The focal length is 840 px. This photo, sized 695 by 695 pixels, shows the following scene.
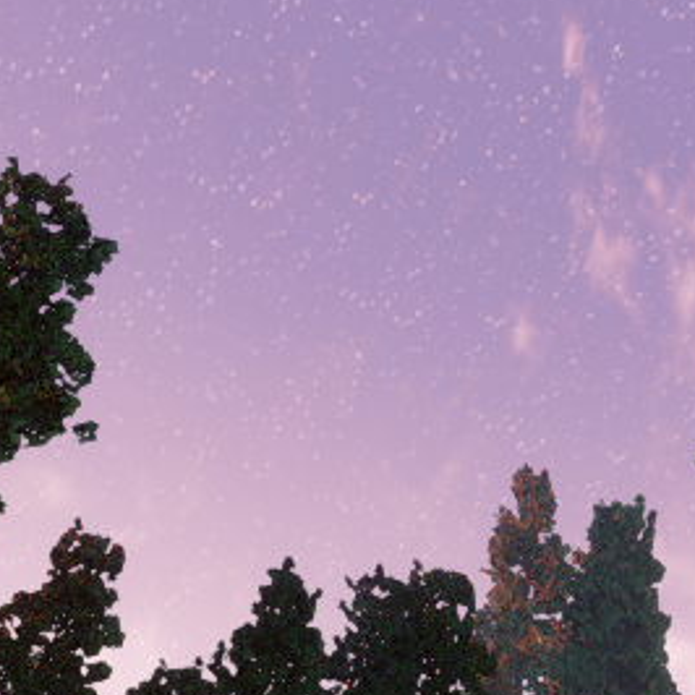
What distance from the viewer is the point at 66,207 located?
2356 inches

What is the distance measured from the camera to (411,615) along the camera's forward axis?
210 ft

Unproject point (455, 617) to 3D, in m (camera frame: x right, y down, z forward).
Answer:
(8.83, 21.27, 64.77)

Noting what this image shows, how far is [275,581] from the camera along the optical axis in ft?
203

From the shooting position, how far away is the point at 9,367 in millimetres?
52038

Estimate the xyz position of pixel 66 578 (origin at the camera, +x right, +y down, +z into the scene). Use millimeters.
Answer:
(-18224, 15590, 59651)

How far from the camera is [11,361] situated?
51.9 m

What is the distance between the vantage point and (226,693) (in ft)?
185

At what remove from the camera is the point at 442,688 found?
6030 centimetres

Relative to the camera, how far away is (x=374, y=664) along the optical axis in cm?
6419

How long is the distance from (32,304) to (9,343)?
13.7 ft

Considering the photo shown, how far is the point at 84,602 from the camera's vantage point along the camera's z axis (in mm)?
58841

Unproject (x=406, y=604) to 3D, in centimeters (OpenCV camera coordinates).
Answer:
(512, 2079, 6715)
